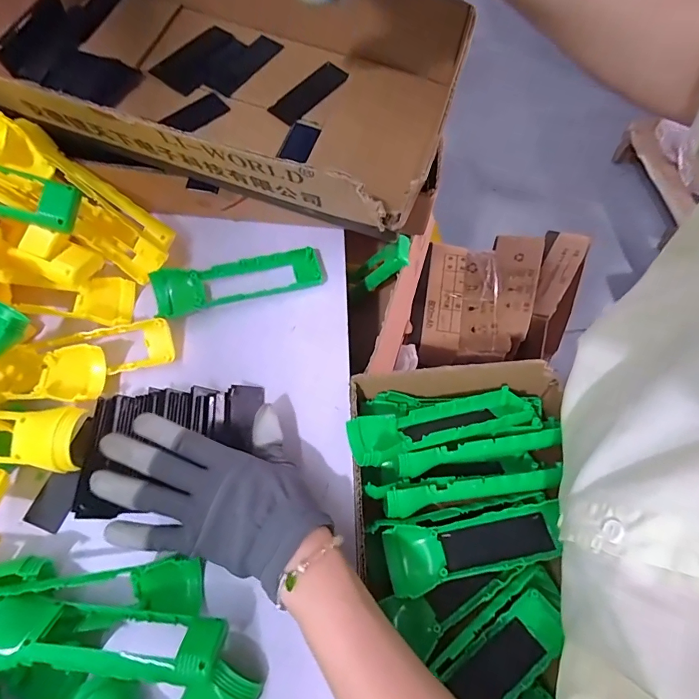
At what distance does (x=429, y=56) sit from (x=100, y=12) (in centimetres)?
33.9

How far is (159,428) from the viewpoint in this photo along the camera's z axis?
1.066 ft

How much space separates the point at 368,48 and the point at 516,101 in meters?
0.920

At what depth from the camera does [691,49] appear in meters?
0.284

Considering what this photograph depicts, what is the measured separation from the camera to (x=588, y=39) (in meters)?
0.298

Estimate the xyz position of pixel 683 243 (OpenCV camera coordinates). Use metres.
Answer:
(0.207, -0.066, 0.265)

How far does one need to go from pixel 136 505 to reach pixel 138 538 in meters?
0.024

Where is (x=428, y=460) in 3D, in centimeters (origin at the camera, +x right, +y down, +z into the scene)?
(6.8, 9.5, 36.9)

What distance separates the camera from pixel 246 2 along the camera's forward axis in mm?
429

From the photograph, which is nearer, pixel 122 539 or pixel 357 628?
pixel 357 628

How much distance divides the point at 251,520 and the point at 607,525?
0.715 feet

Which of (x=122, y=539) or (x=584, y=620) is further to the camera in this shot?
(x=122, y=539)

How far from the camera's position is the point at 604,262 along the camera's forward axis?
1.269m

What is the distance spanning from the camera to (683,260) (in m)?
0.262

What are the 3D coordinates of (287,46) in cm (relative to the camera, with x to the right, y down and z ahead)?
(-6.5, -31.7, 45.0)

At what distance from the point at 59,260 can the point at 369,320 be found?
431 millimetres

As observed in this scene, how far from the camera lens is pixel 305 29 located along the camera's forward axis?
43.8cm

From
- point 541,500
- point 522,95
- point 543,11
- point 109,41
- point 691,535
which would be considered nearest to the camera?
point 691,535

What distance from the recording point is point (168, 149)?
1.108 feet

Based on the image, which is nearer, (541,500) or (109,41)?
(541,500)

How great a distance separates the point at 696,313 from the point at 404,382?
0.763 feet

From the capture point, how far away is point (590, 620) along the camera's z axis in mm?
227

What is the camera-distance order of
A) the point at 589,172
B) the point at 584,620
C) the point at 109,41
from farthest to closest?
1. the point at 589,172
2. the point at 109,41
3. the point at 584,620
